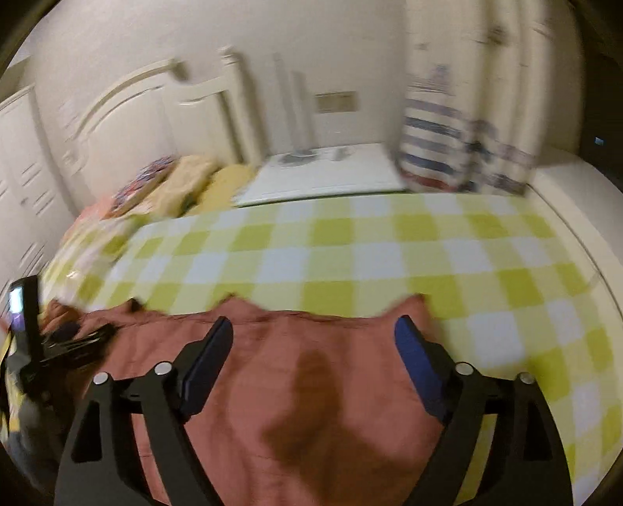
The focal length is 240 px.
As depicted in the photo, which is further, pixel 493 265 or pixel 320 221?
pixel 320 221

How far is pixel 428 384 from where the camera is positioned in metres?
0.071

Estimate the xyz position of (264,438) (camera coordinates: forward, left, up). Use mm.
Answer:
(128, 33, -127)

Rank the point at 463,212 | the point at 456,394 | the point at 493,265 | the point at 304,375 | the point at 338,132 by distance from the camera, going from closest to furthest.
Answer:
1. the point at 456,394
2. the point at 304,375
3. the point at 493,265
4. the point at 463,212
5. the point at 338,132

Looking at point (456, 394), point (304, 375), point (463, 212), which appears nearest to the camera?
point (456, 394)

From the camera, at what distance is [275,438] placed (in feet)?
0.419

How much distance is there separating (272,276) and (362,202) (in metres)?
0.175

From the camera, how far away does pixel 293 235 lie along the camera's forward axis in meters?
0.321

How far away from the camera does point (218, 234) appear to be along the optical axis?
358 millimetres

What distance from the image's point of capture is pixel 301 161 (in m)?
0.883

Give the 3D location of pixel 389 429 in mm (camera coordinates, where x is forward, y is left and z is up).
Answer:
(123, -51, -116)

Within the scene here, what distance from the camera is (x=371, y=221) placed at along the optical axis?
0.315 metres

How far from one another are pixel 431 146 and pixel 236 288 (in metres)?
0.673

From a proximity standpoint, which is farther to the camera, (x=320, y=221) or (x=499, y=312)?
(x=320, y=221)

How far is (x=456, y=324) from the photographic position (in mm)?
188

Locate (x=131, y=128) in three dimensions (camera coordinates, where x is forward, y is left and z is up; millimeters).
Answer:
(892, 956, 666)

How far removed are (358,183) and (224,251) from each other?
1.629 ft

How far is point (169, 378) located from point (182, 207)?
87.1 centimetres

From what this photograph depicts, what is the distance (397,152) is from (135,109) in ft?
4.309

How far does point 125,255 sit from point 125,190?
2.057ft

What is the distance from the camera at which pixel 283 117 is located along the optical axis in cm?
91.0

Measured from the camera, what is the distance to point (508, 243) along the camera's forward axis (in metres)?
0.240
